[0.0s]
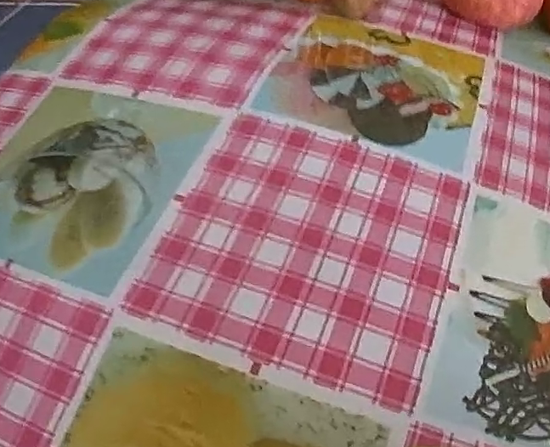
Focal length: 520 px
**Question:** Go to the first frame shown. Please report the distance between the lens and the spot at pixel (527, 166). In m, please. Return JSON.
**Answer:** {"estimate_m": 0.256}

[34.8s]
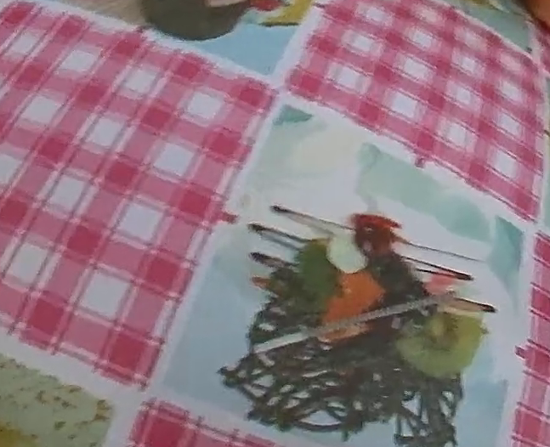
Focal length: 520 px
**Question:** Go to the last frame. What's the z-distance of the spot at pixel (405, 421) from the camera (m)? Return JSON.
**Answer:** {"estimate_m": 0.153}

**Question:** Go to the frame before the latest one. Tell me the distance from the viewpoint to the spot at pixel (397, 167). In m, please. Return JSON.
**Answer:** {"estimate_m": 0.252}

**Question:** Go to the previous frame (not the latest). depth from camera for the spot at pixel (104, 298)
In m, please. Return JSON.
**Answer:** {"estimate_m": 0.207}

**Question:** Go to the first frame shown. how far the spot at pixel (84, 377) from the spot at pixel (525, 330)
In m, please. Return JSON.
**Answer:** {"estimate_m": 0.183}

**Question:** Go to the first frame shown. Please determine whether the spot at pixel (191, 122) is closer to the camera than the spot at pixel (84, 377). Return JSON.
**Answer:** {"estimate": false}

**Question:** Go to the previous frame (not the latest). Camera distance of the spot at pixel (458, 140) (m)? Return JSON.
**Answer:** {"estimate_m": 0.265}

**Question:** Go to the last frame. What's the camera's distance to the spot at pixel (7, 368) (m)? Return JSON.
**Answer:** {"estimate_m": 0.128}

